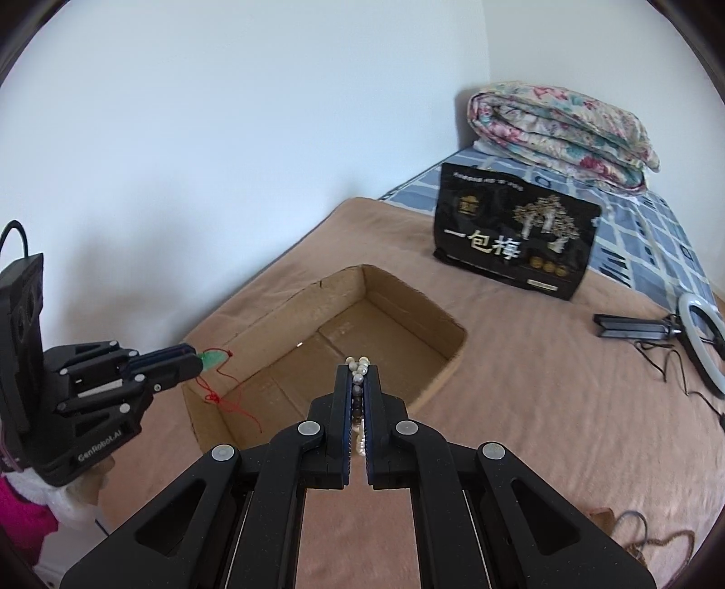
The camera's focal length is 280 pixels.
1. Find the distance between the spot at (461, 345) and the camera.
That's 242 mm.
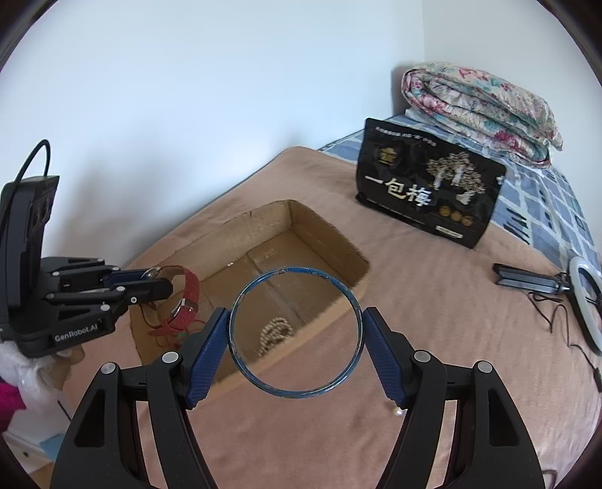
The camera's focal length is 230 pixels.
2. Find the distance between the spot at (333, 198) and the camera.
That's 411 mm.
